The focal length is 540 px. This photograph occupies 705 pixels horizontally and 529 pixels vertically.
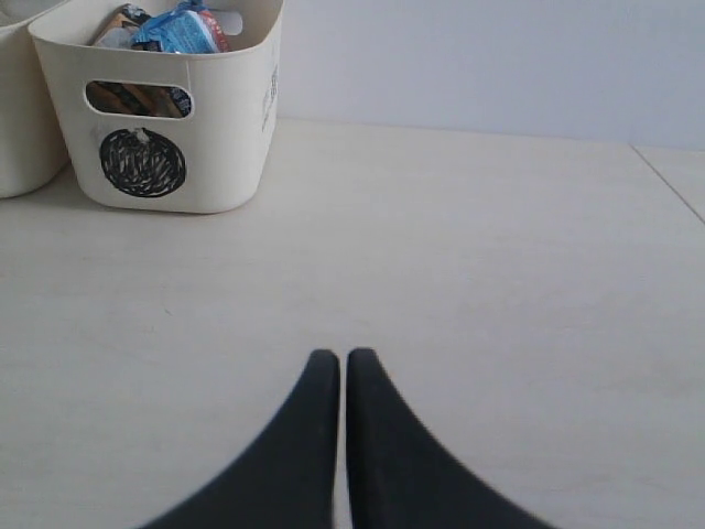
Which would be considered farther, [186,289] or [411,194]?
[411,194]

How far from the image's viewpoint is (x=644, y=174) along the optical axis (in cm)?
60.4

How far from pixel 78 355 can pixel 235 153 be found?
0.193 meters

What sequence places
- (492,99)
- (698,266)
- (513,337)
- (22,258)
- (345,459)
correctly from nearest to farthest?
(345,459) → (513,337) → (22,258) → (698,266) → (492,99)

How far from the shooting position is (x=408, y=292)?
411mm

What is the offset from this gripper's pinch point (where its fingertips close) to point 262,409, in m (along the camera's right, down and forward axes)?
(-0.051, 0.065, 0.197)

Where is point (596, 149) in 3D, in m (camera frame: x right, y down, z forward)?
(0.292, -0.110, 0.649)

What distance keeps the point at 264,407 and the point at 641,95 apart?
0.562 metres

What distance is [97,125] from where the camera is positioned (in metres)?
0.418

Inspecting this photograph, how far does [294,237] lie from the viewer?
18.09 inches

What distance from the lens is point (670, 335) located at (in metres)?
0.395

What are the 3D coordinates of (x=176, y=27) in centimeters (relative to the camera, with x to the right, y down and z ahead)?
(-15.4, -19.1, 48.5)

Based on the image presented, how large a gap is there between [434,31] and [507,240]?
0.261m

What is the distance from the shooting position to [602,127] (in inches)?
25.82

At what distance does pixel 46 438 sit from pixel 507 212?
0.408 m

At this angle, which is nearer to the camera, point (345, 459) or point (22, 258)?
point (345, 459)

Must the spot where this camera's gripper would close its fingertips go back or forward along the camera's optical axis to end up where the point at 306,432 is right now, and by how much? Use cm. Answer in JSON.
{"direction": "back", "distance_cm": 3.8}

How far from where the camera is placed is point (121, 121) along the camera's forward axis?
41.6 cm

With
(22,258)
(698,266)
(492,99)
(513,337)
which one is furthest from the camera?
(492,99)

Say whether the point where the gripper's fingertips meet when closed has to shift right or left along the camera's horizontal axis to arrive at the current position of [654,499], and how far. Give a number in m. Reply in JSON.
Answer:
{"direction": "right", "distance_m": 0.161}

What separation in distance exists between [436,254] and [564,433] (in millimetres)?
177

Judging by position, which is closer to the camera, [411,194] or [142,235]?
[142,235]

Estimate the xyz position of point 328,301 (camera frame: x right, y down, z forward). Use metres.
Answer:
(-0.016, 0.043, 0.397)

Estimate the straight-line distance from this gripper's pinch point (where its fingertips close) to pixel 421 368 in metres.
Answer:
0.241

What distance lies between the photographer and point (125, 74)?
0.389 m

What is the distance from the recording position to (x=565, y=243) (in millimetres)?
482

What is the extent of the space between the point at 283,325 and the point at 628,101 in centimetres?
50.3
